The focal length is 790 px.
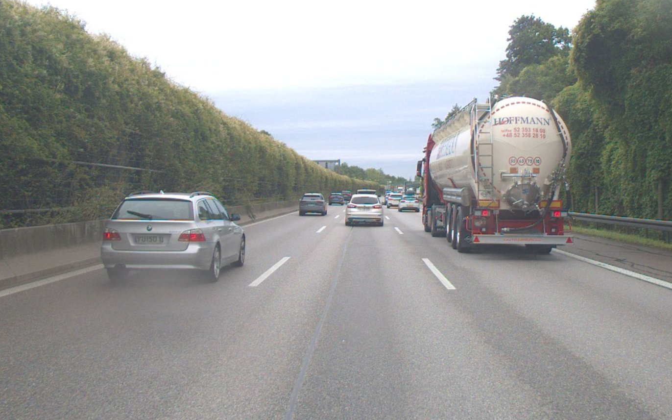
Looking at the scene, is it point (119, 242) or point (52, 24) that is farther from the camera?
point (52, 24)

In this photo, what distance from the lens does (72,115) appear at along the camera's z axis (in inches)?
683

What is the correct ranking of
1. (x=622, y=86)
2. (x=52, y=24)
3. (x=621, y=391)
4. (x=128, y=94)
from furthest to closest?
(x=622, y=86)
(x=128, y=94)
(x=52, y=24)
(x=621, y=391)

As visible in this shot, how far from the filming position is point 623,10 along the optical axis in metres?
27.8

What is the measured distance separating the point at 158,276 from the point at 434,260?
27.6 ft

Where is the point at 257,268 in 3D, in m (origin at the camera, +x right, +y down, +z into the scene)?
(-1.58, 1.13, 16.21)

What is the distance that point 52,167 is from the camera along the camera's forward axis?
16.3m

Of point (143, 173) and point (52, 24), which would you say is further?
point (143, 173)

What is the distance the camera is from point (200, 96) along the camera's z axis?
31.0m

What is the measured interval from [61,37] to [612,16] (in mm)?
19971

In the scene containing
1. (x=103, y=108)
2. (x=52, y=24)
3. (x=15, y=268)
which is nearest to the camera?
(x=15, y=268)

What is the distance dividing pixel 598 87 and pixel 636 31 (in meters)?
5.44

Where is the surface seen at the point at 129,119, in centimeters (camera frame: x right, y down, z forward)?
(-543, -226, 2114)

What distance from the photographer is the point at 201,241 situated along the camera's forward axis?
11876 mm

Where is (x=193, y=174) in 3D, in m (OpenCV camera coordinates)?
(-5.34, -1.29, 30.05)

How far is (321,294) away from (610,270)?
7.12 metres

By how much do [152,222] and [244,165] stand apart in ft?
98.3

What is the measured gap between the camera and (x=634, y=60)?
2890 centimetres

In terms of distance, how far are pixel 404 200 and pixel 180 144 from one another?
134ft

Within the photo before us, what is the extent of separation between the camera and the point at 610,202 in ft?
121

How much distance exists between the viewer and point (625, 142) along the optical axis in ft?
103

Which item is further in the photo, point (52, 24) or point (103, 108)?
point (103, 108)

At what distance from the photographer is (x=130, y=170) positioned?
22261 millimetres
